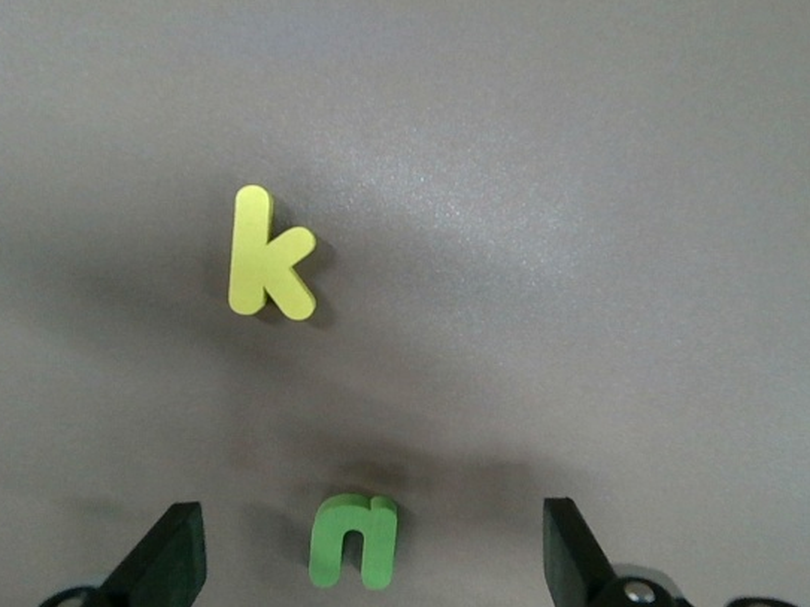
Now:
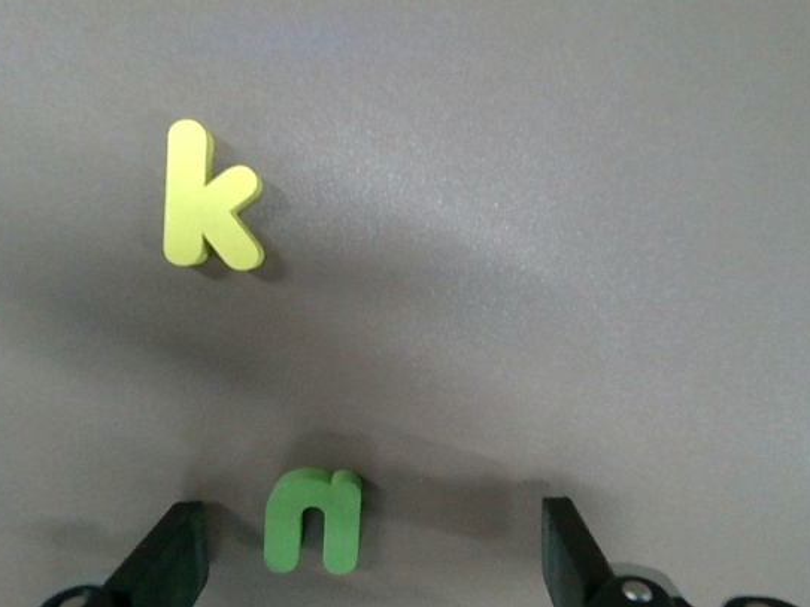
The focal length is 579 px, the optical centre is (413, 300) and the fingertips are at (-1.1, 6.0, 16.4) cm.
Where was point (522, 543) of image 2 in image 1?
[525, 545]
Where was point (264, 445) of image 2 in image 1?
[311, 470]
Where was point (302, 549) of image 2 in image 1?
[343, 567]
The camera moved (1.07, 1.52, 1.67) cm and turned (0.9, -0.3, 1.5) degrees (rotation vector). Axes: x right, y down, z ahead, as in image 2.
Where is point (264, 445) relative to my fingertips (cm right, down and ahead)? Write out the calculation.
Same point in image 1: (311, 470)
Lens distortion: small
Corrected for the turn = (311, 470) rotated by (-0.9, 0.3, -1.5) degrees = (318, 482)
Parallax in x = 318 - 264 = 54 px
Pixels from centre = 318 - 413 = -95 px
Depth = (focal length * move right - pixels from centre * move ahead) / parallax = (579 * 1.07 - (-95) * 1.67) / 54 = (619.53 - (-158.65)) / 54 = 778.18 / 54 = 14.4 cm
Right of the camera = (x - centre x) * depth / focal length = (264 - 413) * 14.4 / 579 = -3.7 cm
Down from the camera = (y - centre y) * depth / focal length = (445 - 300) * 14.4 / 579 = 3.6 cm
From the fingertips = (right, down, depth) - fingertips = (-3.7, 3.6, 14.4) - (-1.1, 6.0, 16.4) = (-2.6, -2.4, -2.0) cm
Between the fingers? no
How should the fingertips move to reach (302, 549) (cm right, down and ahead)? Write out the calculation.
Same point in image 1: (343, 567)
Lens distortion: small
Corrected for the turn = (343, 567) rotated by (-0.9, 0.3, -1.5) degrees = (353, 580)
Parallax in x = 353 - 302 = 51 px
Pixels from centre = 353 - 413 = -60 px
Depth = (focal length * move right - pixels from centre * move ahead) / parallax = (579 * 1.07 - (-60) * 1.67) / 51 = (619.53 - (-100.2)) / 51 = 719.73 / 51 = 14.1 cm
Right of the camera = (x - centre x) * depth / focal length = (302 - 413) * 14.1 / 579 = -2.7 cm
Down from the camera = (y - centre y) * depth / focal length = (549 - 300) * 14.1 / 579 = 6.1 cm
From the fingertips = (right, down, depth) - fingertips = (-2.7, 6.1, 14.1) - (-1.1, 6.0, 16.4) = (-1.6, 0.1, -2.3) cm
Between the fingers? yes
